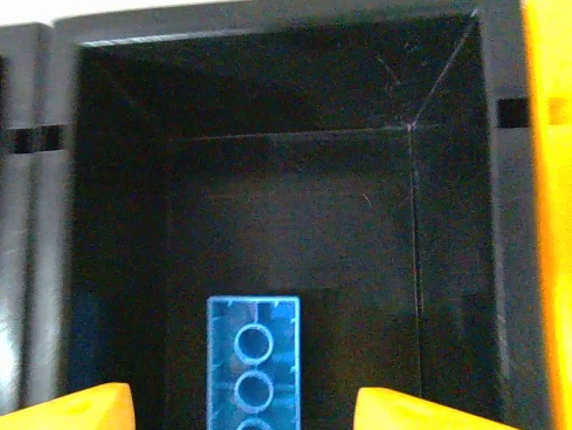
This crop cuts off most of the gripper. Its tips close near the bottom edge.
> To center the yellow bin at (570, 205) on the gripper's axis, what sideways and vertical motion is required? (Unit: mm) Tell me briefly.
You'd move 69mm to the right and 36mm up.
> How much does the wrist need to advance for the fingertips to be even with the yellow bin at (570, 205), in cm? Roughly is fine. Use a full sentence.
Depth-wise, along the approach, the yellow bin at (570, 205) lies in front of the fingers by 2cm.
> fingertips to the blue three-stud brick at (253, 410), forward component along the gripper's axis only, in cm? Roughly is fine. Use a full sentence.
To be level with the blue three-stud brick at (253, 410), the gripper must still advance 4cm.
